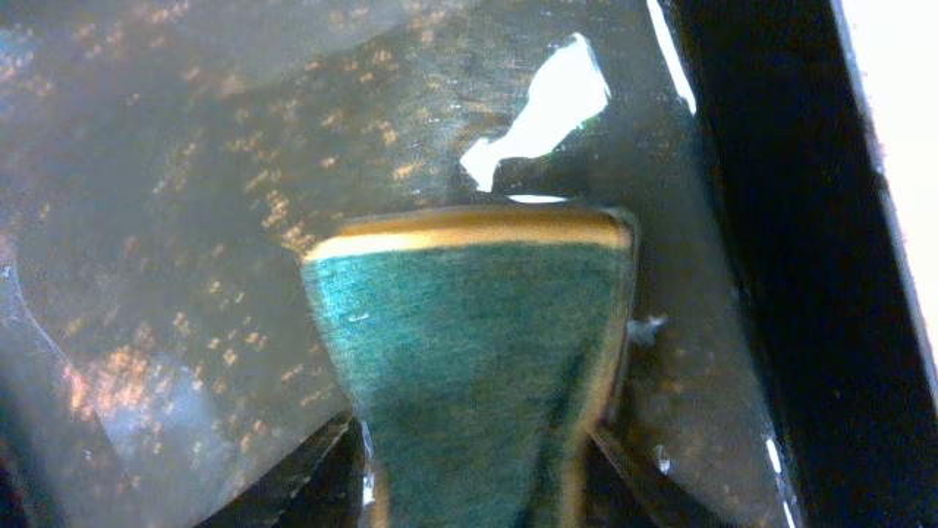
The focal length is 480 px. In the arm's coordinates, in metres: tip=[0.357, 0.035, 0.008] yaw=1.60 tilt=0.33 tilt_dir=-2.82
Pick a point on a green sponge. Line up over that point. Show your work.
Green sponge: pixel (471, 299)
Where the gripper would land: (463, 436)
Error right in the image ≈ 0.003 m
Error up in the image ≈ 0.030 m
Image right, in the arm's axes = (cos(yaw), sin(yaw)) = (cos(1.60), sin(1.60)) = (-0.029, 1.000)
Image up, in the arm's axes = (-sin(yaw), cos(yaw)) = (-1.000, -0.029)
Move = error right × image right + error up × image up = 0.003 × (-0.029, 1.000) + 0.030 × (-1.000, -0.029) = (-0.030, 0.002) m
Target = tip + move = (0.357, 0.035) + (-0.030, 0.002) = (0.327, 0.037) m
Length of the move = √((-0.030)² + 0.002²) = 0.030 m
Lined up before moving (within 0.02 m)? 0.030 ≥ 0.02, so no
